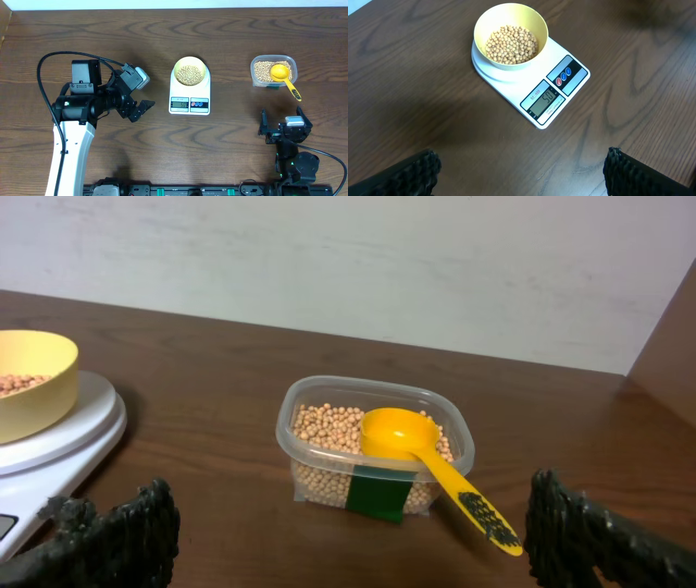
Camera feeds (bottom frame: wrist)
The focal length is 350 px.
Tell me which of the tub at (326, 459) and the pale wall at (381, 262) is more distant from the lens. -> pale wall
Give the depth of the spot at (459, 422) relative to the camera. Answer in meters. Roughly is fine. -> 0.31
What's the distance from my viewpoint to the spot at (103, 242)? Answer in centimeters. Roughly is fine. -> 53
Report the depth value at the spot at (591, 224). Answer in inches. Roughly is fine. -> 21
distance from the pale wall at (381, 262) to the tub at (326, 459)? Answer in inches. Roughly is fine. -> 16
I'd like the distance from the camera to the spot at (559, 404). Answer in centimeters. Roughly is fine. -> 53
